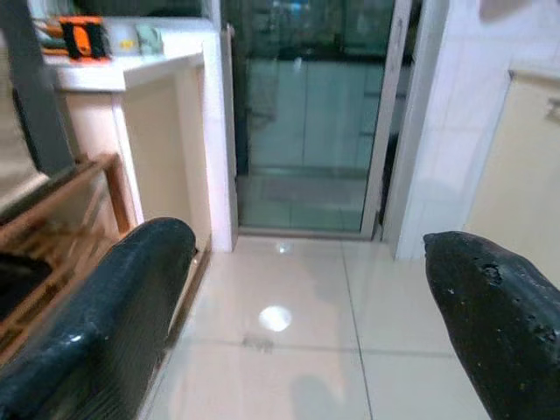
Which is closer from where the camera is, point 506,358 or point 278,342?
point 506,358

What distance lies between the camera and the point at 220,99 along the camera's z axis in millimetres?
1172

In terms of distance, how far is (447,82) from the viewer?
42.50 inches

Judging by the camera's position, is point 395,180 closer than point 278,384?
No

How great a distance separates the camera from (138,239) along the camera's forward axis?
80 millimetres

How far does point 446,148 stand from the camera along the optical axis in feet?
3.85

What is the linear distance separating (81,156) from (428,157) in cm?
103.3

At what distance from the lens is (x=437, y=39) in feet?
3.45

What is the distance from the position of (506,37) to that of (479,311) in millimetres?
1240

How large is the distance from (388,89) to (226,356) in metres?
1.03

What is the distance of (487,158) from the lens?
3.861 feet

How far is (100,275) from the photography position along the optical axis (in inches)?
2.62

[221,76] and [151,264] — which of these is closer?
[151,264]

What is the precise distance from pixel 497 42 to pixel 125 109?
3.428ft

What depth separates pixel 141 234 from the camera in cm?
8.3

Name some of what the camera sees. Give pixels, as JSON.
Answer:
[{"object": "glass door", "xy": [306, 115]}]

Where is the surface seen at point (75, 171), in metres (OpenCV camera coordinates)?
(-0.373, -0.063, 0.646)

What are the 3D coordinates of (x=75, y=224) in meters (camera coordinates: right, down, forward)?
(-0.400, 0.036, 0.693)
